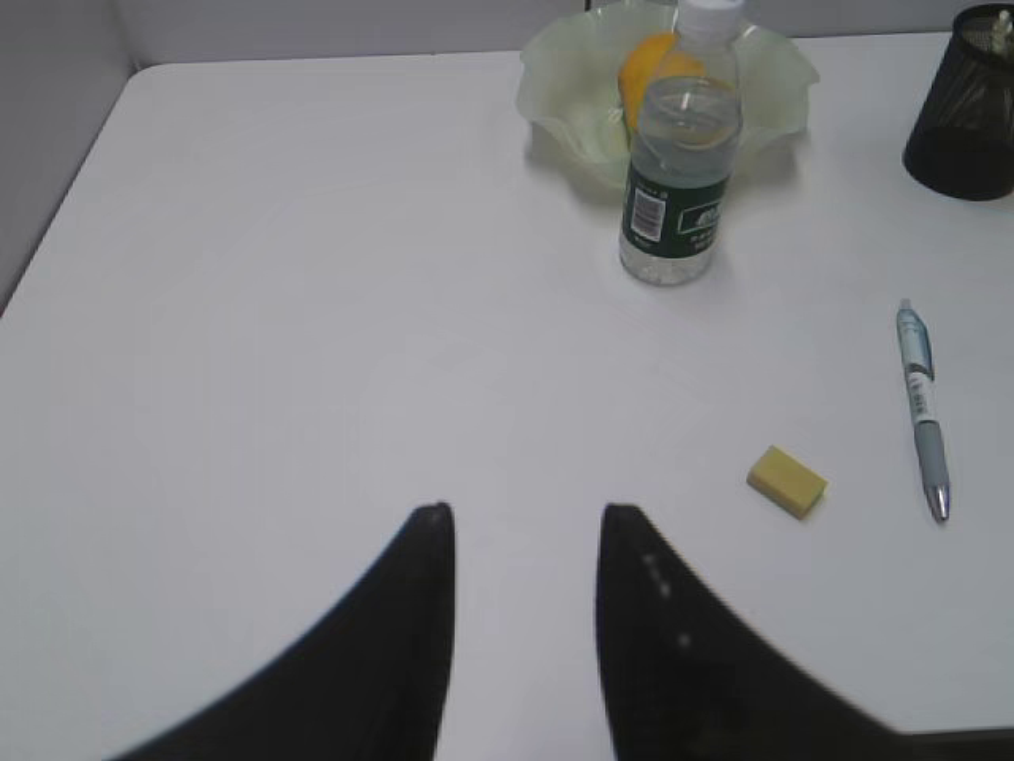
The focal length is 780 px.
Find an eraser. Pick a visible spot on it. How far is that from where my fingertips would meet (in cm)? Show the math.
Where the fingertips would meet: at (525, 583), depth: about 12.0 cm
Eraser: at (783, 479), depth: about 38.7 cm
Ahead = object depth - fingertip depth = 38.7 - 12.0 = 26.7 cm
Right of the fingertips: about 13.4 cm
Down from the fingertips: about 2.7 cm
Straight-line distance = sqrt(ahead^2 + right^2 + down^2) = sqrt(26.7^2 + 13.4^2 + 2.7^2) = 30.0 cm
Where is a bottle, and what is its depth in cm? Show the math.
Pixel: (685, 141)
Edges: (638, 128), (733, 150)
Size in the image = sqrt((733 - 638)^2 + (150 - 128)^2) = 98 px
Real size: about 5.3 cm
Depth = focal length * real size / size in the image = 780 * 5.3 / 98 = 42.2 cm
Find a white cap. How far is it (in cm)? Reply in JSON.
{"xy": [699, 22], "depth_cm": 38.2}
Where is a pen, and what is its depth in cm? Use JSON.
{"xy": [913, 340], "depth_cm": 44.6}
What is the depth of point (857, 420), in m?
0.420
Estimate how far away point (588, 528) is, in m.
0.383
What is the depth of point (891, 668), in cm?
33.7
